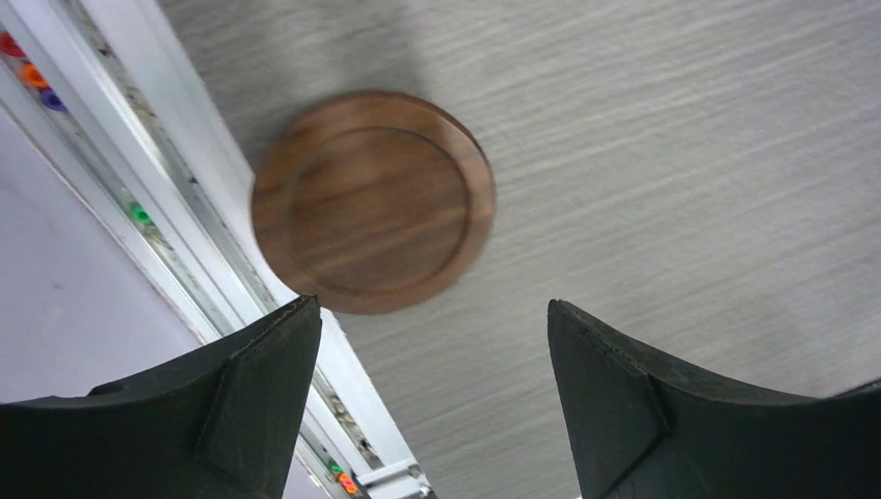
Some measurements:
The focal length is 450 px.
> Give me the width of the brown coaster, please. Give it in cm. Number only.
8.6
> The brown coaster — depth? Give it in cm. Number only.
16.4
